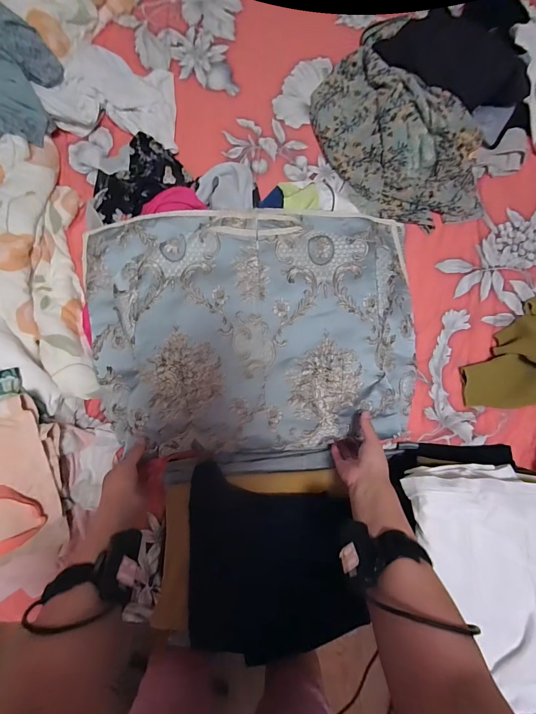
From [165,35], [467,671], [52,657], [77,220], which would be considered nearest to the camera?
[467,671]

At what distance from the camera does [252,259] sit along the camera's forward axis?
608mm

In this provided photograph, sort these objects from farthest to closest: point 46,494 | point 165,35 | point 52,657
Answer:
1. point 165,35
2. point 46,494
3. point 52,657

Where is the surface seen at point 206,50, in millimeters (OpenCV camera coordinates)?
(-136, -683, 735)

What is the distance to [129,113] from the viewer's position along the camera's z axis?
68.5cm

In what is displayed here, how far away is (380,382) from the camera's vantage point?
0.59 meters

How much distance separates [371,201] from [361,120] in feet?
0.56

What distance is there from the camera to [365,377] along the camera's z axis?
56.7cm

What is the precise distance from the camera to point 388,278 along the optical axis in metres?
0.58

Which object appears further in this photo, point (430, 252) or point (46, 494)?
point (430, 252)

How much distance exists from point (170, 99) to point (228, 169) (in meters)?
0.21

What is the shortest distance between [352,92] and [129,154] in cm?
48.3

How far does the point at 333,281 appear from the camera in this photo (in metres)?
0.58

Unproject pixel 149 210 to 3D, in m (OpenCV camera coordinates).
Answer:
(-0.225, -0.278, 0.628)

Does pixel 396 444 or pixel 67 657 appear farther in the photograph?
pixel 396 444

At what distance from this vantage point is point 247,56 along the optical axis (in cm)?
73.9

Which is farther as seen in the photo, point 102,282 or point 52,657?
point 102,282

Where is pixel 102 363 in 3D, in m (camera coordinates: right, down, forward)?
(-0.293, 0.012, 0.587)

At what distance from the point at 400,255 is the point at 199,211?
0.41 metres

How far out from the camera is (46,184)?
647 millimetres

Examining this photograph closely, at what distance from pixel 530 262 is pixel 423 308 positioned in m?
0.26

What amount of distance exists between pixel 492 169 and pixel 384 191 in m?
0.25

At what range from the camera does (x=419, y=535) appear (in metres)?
0.49
